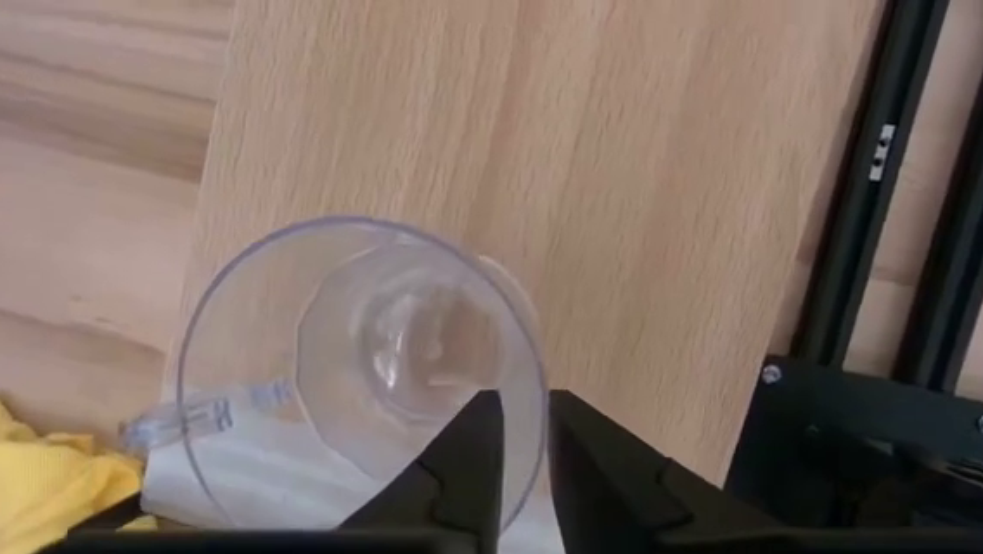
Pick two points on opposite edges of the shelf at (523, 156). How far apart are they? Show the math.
Physical span ≈ 19.6 cm
Opposite edges: (225, 64), (804, 243)
Span in the image = sqrt((804 - 225)^2 + (243 - 64)^2) = 606 px
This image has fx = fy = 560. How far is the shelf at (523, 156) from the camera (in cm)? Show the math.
Depth = focal length * physical span / span in the image = 560 * 19.6 / 606 = 18.1 cm
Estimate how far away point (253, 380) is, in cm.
19.5
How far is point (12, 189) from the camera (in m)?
0.37
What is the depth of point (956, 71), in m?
0.29
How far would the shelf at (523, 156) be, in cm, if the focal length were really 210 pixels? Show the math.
Depth = focal length * physical span / span in the image = 210 * 19.6 / 606 = 6.8 cm
